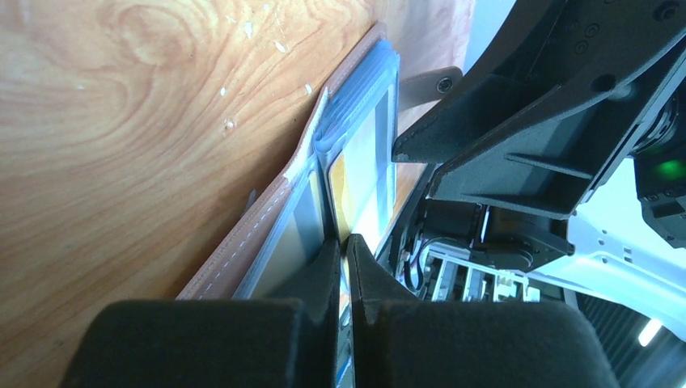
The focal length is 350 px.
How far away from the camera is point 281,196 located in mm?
96

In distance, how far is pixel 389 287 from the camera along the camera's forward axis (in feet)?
0.290

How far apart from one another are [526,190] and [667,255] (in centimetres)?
30.5

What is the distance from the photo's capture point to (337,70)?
0.129 meters

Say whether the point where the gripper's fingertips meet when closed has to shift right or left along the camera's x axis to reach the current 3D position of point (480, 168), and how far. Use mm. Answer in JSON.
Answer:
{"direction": "right", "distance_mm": 57}

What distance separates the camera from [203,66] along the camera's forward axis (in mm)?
71

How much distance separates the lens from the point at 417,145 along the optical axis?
173 millimetres

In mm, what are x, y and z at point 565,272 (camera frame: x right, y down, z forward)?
(214, 74, 342)

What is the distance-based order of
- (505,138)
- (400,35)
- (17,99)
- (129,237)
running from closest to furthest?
(17,99), (129,237), (505,138), (400,35)

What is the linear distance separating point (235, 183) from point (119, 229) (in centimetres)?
3.2

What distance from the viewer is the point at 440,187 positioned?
0.146 m

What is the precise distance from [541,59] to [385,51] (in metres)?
0.093

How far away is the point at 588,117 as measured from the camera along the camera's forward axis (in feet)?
0.529

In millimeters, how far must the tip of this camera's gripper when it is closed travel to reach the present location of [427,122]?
70

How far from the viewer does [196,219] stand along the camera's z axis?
8.0 cm

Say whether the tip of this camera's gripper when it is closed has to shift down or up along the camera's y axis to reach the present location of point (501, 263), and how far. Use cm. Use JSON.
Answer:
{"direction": "down", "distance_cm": 4.7}

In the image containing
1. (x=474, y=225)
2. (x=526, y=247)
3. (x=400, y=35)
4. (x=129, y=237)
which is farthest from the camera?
(x=474, y=225)

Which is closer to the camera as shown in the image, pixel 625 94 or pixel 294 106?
pixel 294 106

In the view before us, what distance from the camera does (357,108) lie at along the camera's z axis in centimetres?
12.8

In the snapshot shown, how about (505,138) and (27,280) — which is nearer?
(27,280)

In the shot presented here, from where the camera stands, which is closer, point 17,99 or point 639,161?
point 17,99

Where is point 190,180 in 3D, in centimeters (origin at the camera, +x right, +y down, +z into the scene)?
(-3.4, -0.4, 7.5)

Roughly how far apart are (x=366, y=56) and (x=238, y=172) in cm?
8.2

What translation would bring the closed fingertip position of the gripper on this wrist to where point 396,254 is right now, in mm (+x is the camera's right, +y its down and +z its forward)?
(46, 35, 182)

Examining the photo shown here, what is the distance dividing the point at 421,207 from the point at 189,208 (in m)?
0.327

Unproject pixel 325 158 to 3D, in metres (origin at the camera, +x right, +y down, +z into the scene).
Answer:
(-0.008, -0.013, 0.115)
